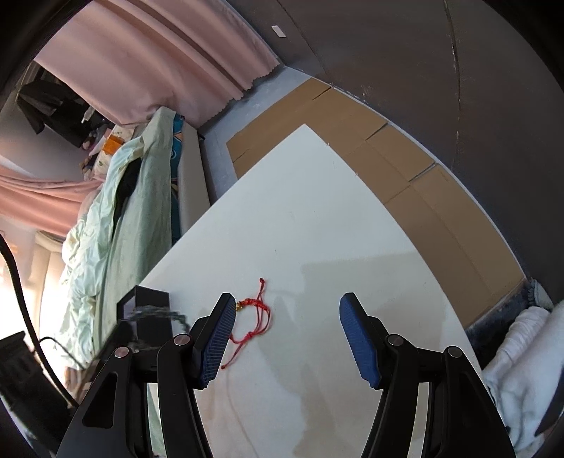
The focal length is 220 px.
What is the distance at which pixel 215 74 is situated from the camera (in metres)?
1.035

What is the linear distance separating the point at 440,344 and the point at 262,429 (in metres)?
0.177

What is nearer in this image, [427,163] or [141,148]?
[427,163]

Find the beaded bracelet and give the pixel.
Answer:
(158,311)

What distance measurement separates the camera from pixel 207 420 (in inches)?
7.40

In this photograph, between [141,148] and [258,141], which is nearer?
[141,148]

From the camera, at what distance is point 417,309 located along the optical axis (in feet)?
0.408

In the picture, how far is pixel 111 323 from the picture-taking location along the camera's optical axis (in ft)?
1.433

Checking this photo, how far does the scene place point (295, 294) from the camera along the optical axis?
183 millimetres

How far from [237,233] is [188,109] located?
1.476m

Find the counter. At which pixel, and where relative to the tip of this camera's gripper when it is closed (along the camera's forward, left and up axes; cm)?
(317, 211), offset (6.6, -2.8, 6.5)

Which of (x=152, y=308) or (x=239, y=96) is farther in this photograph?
(x=239, y=96)

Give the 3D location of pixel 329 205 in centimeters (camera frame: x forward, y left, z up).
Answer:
(18.9, -3.9, 3.3)

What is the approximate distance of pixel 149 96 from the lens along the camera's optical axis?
38.02 inches

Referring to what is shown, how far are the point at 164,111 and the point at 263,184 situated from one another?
1317 mm

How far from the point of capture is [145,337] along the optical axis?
22.2 cm

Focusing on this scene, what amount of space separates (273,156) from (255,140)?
0.921 metres

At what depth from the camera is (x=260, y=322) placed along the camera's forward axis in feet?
0.635

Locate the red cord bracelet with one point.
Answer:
(260, 310)

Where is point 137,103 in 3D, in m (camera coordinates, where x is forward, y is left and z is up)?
(0.944, 0.957, 0.906)
